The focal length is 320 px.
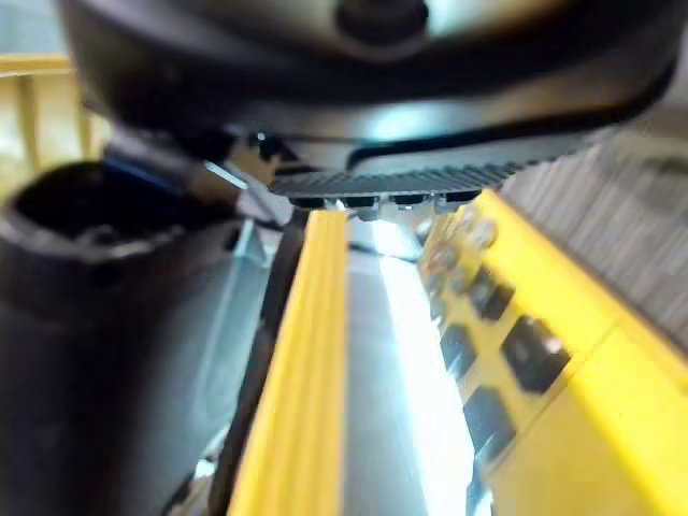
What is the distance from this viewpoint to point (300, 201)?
0.279 ft

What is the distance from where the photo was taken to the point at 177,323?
5.0 centimetres

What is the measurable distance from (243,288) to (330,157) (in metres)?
0.03

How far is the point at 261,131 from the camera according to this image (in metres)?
0.05

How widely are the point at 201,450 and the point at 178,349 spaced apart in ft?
0.11

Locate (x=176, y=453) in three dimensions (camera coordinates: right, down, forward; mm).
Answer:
(-34, 37, 63)

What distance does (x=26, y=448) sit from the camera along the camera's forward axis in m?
0.04

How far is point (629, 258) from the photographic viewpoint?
0.74 meters

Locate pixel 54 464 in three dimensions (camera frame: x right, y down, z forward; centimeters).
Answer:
(-4.1, 2.7, 4.3)

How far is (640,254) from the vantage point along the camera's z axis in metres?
0.72

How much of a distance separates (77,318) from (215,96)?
0.04 meters

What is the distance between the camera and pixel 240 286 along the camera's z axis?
61mm

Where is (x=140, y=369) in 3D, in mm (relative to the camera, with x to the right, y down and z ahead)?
(-32, 16, 48)

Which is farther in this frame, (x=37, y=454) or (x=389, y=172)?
(x=389, y=172)

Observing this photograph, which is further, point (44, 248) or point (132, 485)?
point (132, 485)

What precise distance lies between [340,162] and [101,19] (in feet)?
0.13

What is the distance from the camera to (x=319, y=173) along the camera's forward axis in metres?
0.07

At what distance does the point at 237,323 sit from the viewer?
2.49 inches

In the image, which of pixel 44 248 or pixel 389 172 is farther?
pixel 389 172

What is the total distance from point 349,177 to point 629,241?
94.2 cm

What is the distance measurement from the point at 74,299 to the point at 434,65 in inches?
2.21
